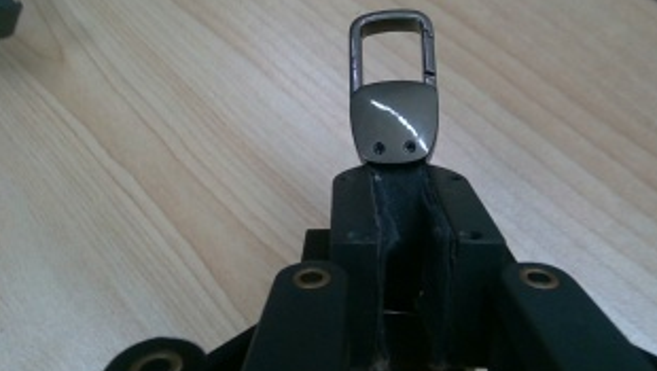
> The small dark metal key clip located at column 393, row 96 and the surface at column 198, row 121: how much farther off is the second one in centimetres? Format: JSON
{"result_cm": 9.6}
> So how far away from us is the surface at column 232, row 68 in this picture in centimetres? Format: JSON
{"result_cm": 19.5}
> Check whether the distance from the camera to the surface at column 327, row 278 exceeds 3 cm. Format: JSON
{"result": true}
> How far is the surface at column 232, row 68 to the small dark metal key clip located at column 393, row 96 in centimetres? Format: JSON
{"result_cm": 12.0}
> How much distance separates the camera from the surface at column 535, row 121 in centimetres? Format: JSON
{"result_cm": 17.2}
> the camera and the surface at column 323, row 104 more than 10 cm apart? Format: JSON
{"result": true}
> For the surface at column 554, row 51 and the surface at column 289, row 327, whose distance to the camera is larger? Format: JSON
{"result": "surface at column 554, row 51"}
